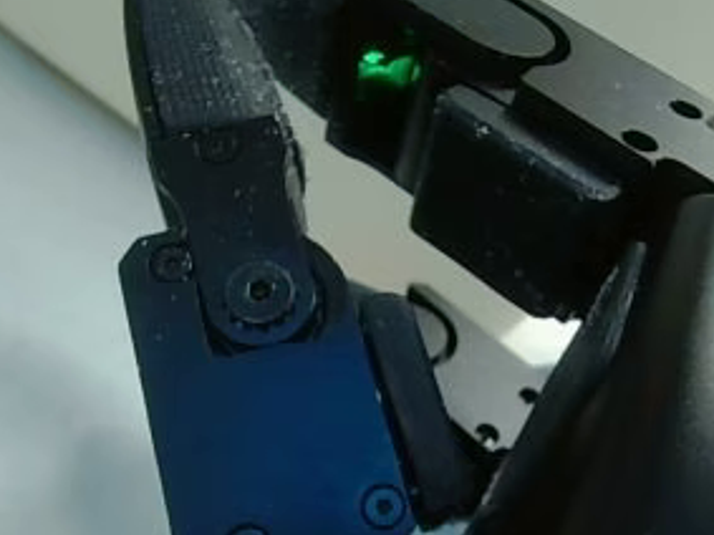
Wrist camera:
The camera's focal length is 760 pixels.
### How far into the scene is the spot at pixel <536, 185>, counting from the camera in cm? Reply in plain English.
8.9 centimetres or so.

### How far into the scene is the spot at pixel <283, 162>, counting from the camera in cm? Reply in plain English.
8.0 centimetres or so.

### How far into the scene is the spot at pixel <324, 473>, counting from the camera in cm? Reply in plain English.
7.3 centimetres or so.

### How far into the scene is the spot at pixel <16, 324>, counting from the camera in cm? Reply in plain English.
14.8 centimetres or so.

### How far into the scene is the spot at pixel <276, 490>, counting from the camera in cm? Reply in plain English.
7.3 centimetres or so.

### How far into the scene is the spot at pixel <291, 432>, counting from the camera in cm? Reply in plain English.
7.4 centimetres or so.

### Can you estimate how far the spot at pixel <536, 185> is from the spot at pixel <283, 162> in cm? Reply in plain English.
It's about 2.9 centimetres.

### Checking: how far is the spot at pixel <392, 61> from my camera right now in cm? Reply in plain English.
10.5 centimetres from the camera.

